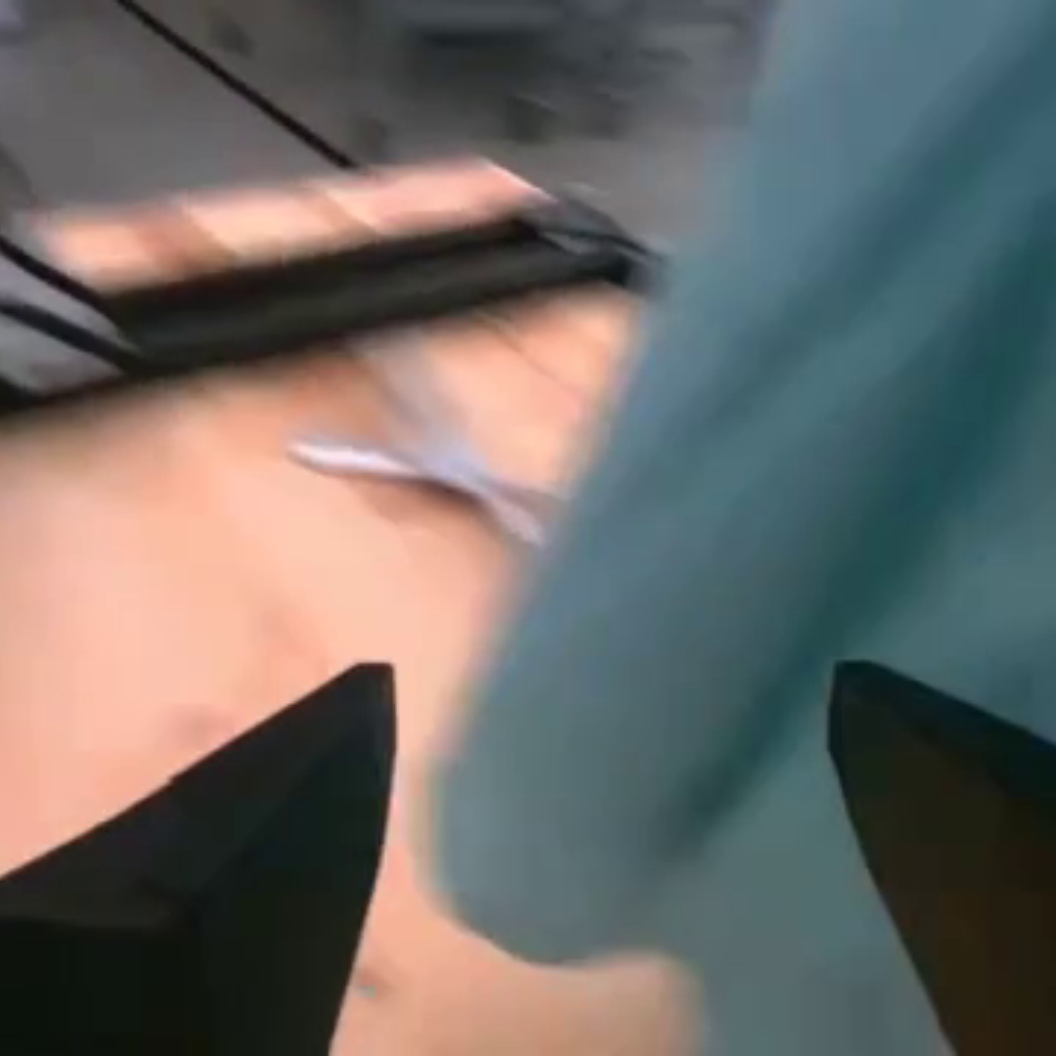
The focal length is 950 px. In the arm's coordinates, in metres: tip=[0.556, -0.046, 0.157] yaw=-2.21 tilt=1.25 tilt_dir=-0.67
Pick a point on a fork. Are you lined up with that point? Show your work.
Fork: at (429, 467)
Spot straight below the gripper: below the image
Error right in the image ≈ -0.037 m
Error up in the image ≈ 0.251 m
Image right, in the arm's axes = (cos(yaw), sin(yaw)) = (cos(-2.21), sin(-2.21)) = (-0.597, -0.803)
Image up, in the arm's axes = (-sin(yaw), cos(yaw)) = (0.803, -0.597)
Move = error right × image right + error up × image up = -0.037 × (-0.597, -0.803) + 0.251 × (0.803, -0.597) = (0.224, -0.120) m
New position = tip + move = (0.556, -0.046) + (0.224, -0.120) = (0.780, -0.166) m
Length of the move = √(0.224² + (-0.120)²) = 0.254 m
Lined up (within 0.02 m)? 0.254 ≥ 0.02, so no
